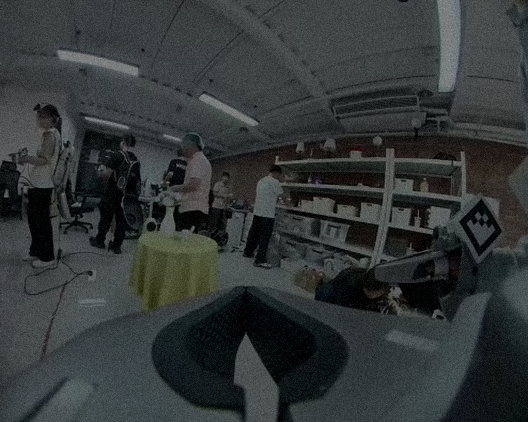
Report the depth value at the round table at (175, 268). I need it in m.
roughly 0.71 metres
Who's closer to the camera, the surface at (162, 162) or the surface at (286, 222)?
the surface at (286, 222)
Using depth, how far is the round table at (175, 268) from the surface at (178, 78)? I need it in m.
roughly 3.03 metres
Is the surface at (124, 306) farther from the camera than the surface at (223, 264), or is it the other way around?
the surface at (223, 264)
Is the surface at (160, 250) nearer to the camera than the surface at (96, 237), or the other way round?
the surface at (160, 250)
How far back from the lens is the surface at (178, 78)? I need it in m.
roughly 2.03 metres
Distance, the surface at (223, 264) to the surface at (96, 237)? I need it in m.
roughly 1.94 metres
